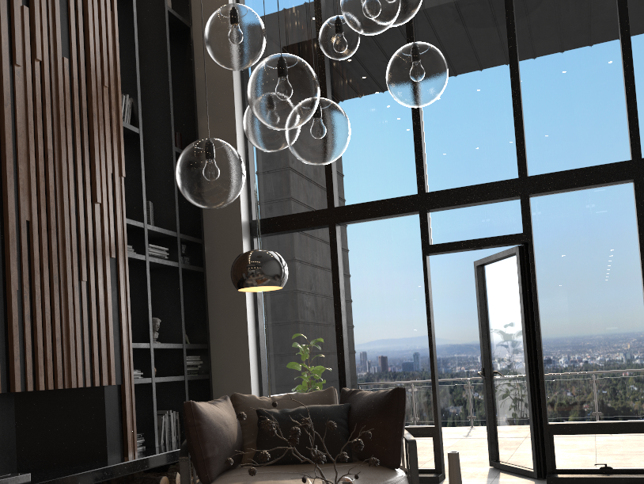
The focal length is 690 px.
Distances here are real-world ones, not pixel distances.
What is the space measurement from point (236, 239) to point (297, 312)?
0.92 meters

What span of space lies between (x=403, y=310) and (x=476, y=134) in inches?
65.6

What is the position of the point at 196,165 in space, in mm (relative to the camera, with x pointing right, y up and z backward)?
(-411, 245, -2299)

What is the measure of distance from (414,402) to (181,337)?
218 cm

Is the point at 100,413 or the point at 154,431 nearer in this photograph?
the point at 100,413

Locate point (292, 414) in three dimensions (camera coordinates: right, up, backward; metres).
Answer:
(-0.20, -1.15, -4.54)

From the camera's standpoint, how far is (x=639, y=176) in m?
5.66

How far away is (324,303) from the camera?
6.56 metres

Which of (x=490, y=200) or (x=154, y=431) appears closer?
(x=154, y=431)

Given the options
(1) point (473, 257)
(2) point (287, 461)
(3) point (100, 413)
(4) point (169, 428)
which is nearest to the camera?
(2) point (287, 461)

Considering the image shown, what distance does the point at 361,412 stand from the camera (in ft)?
14.5

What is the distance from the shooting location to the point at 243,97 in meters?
7.07

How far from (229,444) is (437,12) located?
4.37 meters

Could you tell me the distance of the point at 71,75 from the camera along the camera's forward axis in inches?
200

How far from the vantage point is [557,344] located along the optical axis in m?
5.77

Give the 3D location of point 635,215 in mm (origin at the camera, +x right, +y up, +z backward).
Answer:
(2502, 195, -5715)

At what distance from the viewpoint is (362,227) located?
6.53 meters

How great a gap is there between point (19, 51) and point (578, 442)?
5.04m

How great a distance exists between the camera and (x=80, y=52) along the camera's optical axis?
5189 mm

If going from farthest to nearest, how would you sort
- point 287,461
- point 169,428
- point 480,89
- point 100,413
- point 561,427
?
point 480,89 > point 169,428 > point 561,427 > point 100,413 > point 287,461

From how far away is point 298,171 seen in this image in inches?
270

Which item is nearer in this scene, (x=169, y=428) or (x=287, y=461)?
(x=287, y=461)

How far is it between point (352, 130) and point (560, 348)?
273 centimetres
